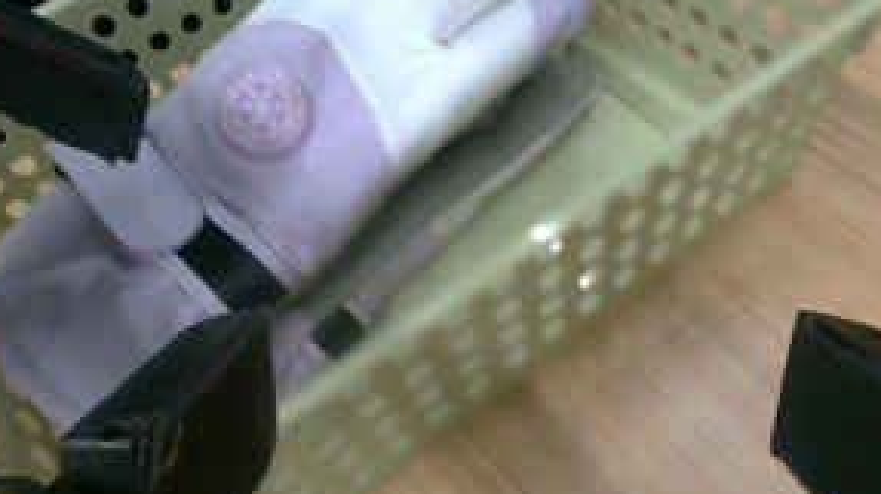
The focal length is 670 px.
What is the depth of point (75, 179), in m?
0.199
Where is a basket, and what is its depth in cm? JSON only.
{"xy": [725, 32], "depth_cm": 24.2}
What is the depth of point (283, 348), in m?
0.227
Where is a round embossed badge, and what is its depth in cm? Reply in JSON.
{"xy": [262, 105], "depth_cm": 20.2}
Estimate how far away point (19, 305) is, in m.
0.196
